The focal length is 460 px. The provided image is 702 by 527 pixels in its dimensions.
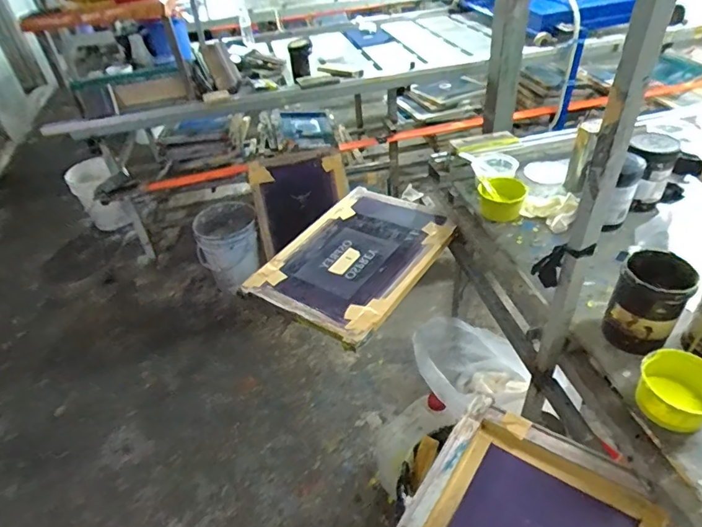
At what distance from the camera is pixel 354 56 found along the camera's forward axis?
8.023 ft

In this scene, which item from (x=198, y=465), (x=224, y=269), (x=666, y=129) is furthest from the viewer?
(x=224, y=269)

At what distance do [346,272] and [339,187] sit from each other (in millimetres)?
1040

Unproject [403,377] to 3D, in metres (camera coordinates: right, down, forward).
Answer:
(0.217, 0.472, 1.892)

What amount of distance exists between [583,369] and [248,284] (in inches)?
33.64

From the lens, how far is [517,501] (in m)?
0.796

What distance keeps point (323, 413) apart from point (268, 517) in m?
0.421

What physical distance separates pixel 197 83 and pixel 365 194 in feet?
3.547

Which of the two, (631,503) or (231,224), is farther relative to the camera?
(231,224)

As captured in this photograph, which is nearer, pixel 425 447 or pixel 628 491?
pixel 628 491

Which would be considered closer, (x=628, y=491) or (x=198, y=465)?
(x=628, y=491)

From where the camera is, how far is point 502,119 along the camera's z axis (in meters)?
2.041

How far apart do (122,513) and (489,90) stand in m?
2.202

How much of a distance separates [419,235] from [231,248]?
1.240 m

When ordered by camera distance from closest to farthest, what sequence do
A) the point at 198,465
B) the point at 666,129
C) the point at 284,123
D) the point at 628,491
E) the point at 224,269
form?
the point at 628,491 → the point at 666,129 → the point at 198,465 → the point at 224,269 → the point at 284,123

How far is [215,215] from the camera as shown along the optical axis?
2.421 m

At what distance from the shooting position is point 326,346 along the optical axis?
2.068 metres

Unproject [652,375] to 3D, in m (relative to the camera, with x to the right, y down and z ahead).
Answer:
(0.487, 0.181, 0.741)

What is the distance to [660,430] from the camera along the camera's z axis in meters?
0.721

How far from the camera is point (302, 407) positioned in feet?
6.129

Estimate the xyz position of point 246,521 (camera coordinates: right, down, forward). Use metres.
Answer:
(-0.348, 0.858, 1.524)

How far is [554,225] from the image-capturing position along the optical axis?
112.0cm

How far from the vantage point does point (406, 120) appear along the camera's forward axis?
280.7 centimetres
